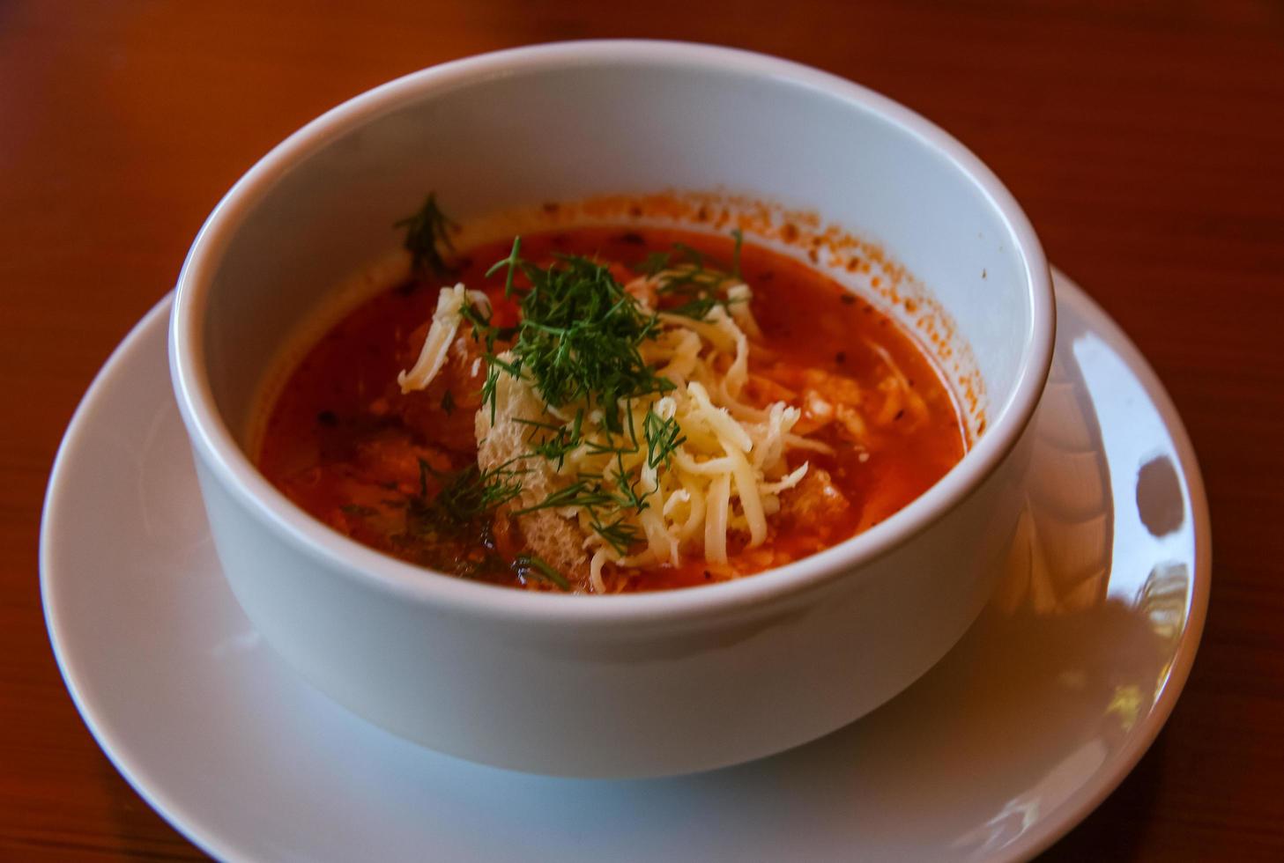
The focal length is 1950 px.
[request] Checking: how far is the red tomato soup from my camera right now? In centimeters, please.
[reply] 29.9 centimeters
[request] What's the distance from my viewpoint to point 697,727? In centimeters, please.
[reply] 25.6 centimeters
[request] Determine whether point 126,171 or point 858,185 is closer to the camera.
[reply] point 858,185
